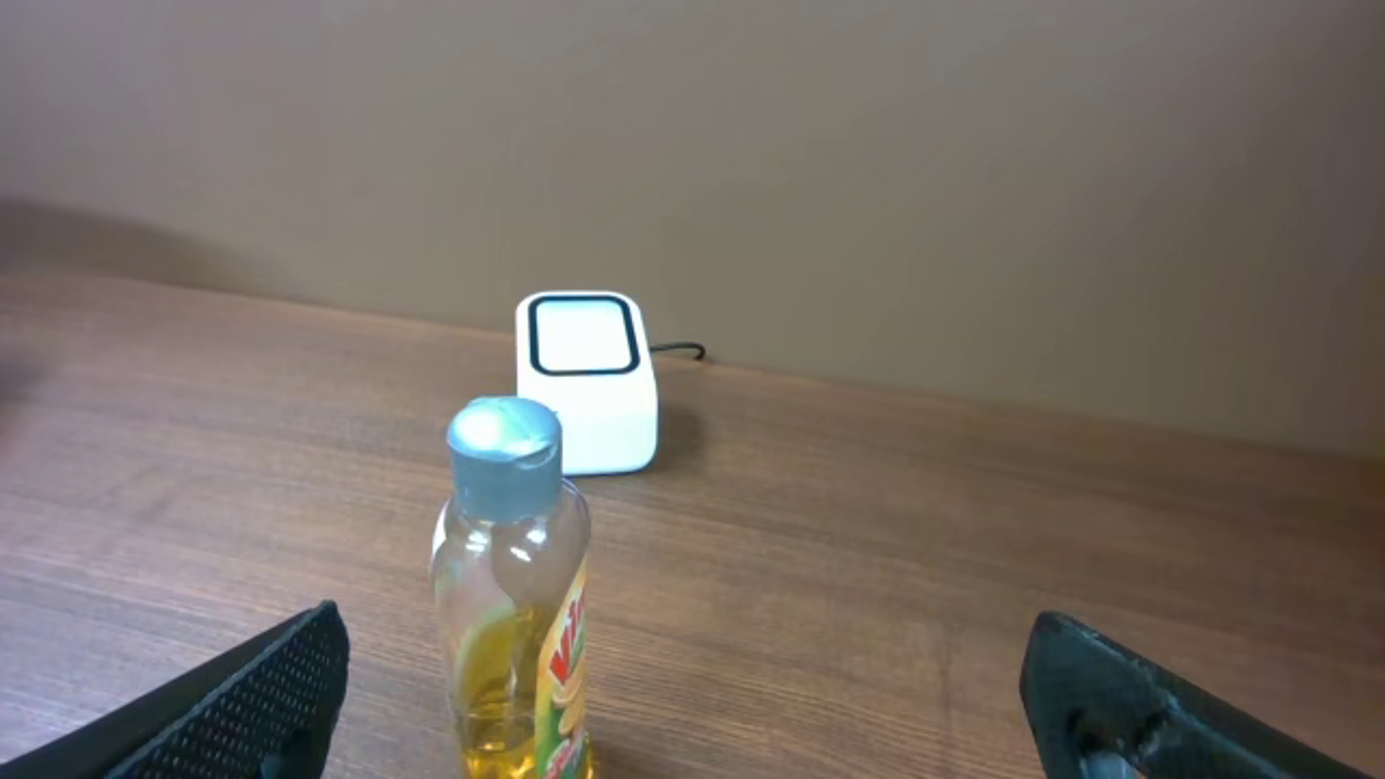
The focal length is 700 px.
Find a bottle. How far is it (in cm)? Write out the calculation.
Location: (516, 522)
Opposite edges: (434, 588), (583, 587)
Apparent size = sqrt((583 - 434)^2 + (588 - 587)^2) = 149 px
Actual size ≈ 4.3 cm
Distance from the camera = focal length * actual size / apparent size = 700 * 4.3 / 149 = 20.2 cm
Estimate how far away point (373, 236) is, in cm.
67.3
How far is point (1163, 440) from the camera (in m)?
0.56
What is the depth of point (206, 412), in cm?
50.9
